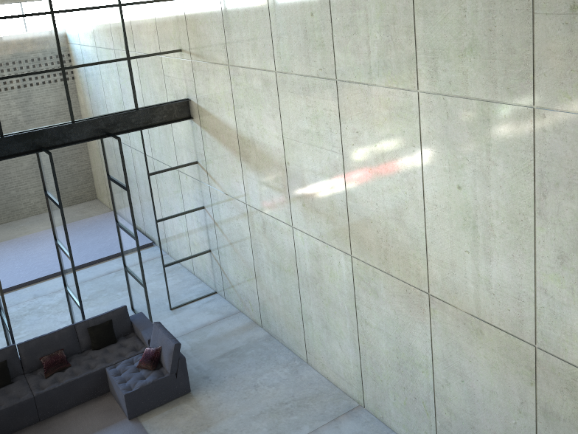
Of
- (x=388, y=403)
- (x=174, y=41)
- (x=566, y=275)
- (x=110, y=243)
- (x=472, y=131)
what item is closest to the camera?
(x=566, y=275)

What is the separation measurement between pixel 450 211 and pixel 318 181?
240 centimetres

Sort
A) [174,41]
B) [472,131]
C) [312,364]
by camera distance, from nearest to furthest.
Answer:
[472,131] < [312,364] < [174,41]

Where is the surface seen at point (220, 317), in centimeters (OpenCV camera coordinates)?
(-123, 179, 1198)

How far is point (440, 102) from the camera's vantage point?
622 cm

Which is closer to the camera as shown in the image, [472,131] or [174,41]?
[472,131]

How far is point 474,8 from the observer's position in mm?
5509

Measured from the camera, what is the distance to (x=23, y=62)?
32.6 ft

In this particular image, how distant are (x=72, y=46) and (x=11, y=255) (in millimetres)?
7134

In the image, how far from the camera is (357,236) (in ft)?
26.7

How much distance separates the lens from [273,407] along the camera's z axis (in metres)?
9.47

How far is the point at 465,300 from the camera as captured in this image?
6768 millimetres

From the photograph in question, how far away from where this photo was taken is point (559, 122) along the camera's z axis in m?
5.14

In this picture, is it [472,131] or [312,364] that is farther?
[312,364]

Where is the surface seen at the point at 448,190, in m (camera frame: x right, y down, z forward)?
(1.61, -0.27, 6.49)

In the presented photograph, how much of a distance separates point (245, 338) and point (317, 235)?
308 cm

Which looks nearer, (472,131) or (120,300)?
(472,131)

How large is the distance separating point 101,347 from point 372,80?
6354 millimetres

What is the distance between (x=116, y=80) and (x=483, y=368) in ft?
24.1

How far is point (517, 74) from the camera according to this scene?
5.34 metres

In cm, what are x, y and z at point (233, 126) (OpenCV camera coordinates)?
(-89, -144, 1028)

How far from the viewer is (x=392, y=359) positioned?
27.1ft

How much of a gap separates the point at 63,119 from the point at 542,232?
7790 millimetres
